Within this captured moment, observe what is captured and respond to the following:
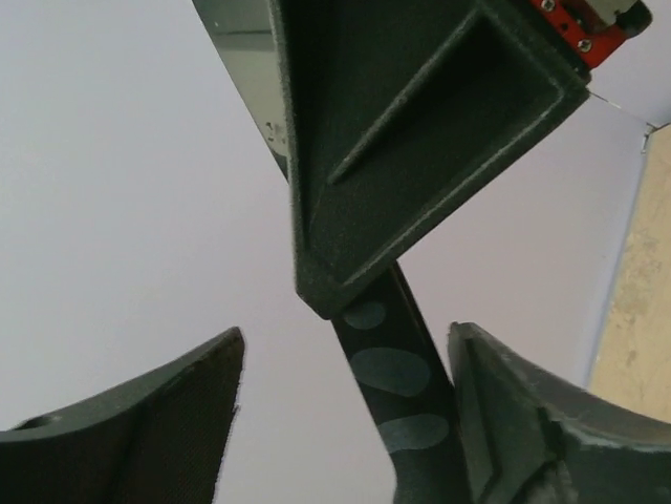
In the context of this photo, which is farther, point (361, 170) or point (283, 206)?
point (283, 206)

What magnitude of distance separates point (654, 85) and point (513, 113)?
818mm

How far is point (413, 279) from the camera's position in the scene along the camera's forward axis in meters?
0.70

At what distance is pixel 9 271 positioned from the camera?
24.99 inches

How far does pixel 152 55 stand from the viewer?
0.69 metres

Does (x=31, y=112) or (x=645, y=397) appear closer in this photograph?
(x=645, y=397)

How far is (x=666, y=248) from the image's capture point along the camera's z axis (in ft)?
1.98

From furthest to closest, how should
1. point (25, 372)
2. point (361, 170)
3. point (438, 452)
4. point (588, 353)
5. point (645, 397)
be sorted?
1. point (588, 353)
2. point (25, 372)
3. point (645, 397)
4. point (438, 452)
5. point (361, 170)

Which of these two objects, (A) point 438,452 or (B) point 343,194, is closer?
(B) point 343,194

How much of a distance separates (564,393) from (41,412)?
2.340 feet

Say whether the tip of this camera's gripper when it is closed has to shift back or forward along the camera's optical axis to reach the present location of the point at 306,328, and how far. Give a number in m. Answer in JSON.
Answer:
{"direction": "forward", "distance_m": 0.519}

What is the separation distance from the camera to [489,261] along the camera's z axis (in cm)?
71.3

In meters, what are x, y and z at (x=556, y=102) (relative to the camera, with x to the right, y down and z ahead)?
(0.038, -0.026, 0.074)

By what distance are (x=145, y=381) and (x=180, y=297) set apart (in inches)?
22.98

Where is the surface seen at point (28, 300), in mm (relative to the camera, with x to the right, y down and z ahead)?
(-406, 65, 634)

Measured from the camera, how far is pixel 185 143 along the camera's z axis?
2.223 ft

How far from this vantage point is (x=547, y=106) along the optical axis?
0.245 feet

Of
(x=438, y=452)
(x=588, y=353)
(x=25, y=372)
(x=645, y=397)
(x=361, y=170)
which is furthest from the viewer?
(x=588, y=353)

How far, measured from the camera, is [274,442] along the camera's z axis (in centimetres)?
65.0

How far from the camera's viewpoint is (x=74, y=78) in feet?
2.21

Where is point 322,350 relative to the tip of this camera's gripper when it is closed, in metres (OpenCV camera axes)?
(-0.024, 0.119, 0.524)

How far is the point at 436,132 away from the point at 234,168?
0.62 meters

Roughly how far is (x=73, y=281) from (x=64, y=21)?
0.38 meters

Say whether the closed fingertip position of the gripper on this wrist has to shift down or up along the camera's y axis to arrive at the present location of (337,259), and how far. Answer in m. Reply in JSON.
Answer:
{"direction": "up", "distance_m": 0.024}

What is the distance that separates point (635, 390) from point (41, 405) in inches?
31.11

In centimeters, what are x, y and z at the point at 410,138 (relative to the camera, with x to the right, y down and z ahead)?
(1.6, -2.4, 9.4)

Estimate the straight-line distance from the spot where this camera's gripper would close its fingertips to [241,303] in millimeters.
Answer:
541
